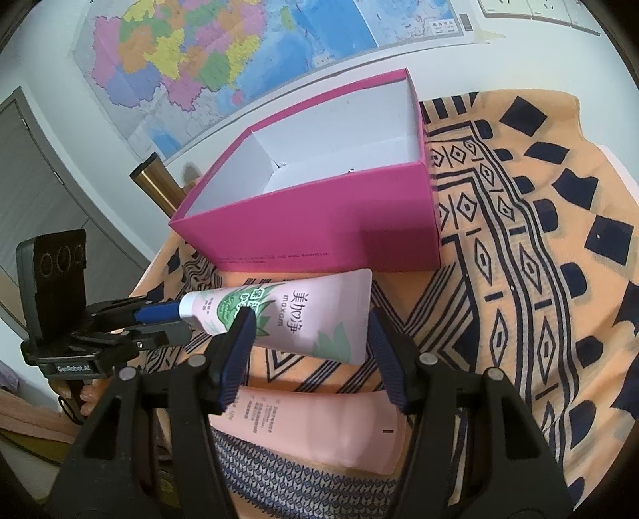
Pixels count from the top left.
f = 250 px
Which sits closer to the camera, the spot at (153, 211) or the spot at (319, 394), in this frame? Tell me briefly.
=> The spot at (319, 394) is in front.
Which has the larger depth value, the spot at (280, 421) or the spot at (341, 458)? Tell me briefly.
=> It's the spot at (280, 421).
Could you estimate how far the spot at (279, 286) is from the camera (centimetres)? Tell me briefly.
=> Maybe 14.2 cm.
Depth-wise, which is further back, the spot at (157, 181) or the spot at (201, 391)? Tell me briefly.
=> My answer is the spot at (157, 181).
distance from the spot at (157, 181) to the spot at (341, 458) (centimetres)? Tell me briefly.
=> Around 56.6 cm, point to point.
